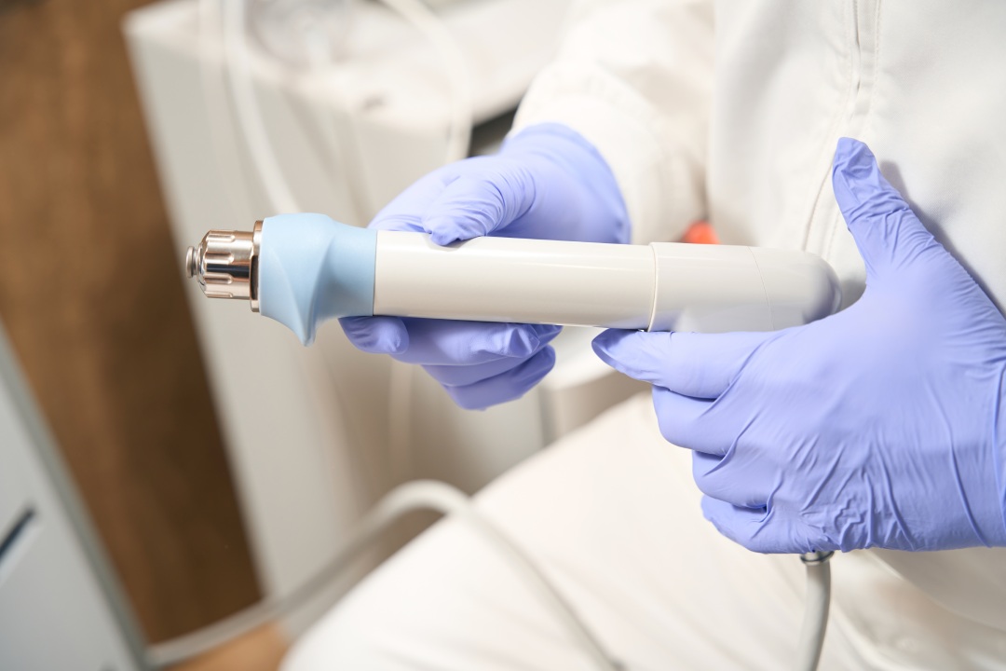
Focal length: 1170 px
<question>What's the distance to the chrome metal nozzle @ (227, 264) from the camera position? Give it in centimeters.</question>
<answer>about 36.5 centimeters</answer>
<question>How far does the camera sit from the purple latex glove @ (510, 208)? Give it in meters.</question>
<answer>about 0.431 meters</answer>
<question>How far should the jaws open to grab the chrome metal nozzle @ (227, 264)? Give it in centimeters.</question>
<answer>about 2.4 centimeters</answer>
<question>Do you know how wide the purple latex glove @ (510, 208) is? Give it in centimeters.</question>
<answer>about 10.7 centimeters</answer>
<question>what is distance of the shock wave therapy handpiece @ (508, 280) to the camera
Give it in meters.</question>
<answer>about 0.384 meters</answer>
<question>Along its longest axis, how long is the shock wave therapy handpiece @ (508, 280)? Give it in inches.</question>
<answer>about 8.4 inches</answer>
